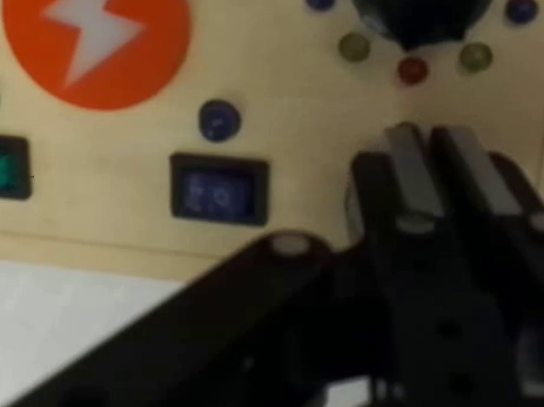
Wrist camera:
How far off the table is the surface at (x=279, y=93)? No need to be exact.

2 cm

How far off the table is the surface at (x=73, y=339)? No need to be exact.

0 cm

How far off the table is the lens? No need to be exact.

18 cm

